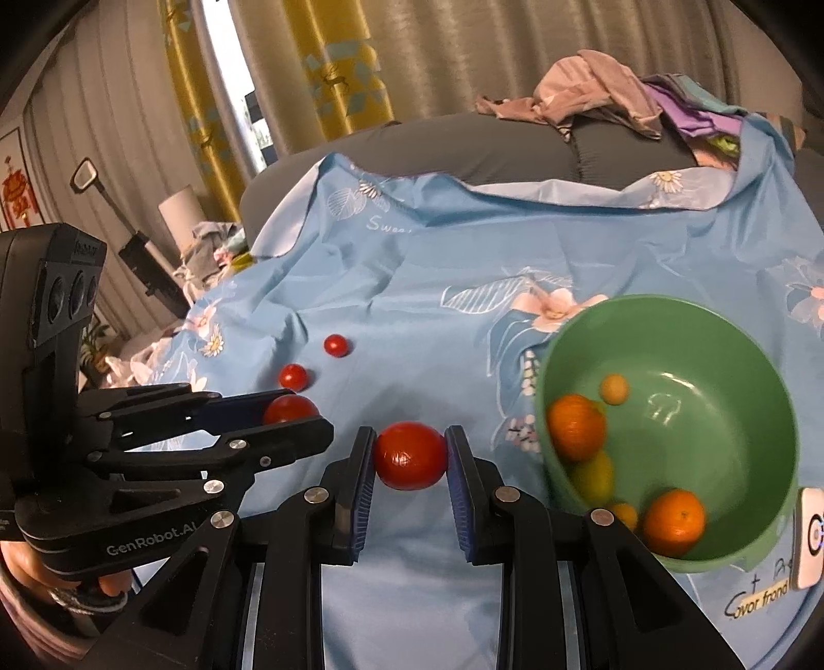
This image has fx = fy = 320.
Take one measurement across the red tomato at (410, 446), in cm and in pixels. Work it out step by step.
True size ≈ 2.5 cm
Edges: (410, 421), (410, 490)
Size in pixels = 490 - 421 = 69 px
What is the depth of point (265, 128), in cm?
87.2
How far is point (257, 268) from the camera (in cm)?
60.1
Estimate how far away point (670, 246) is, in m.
0.328
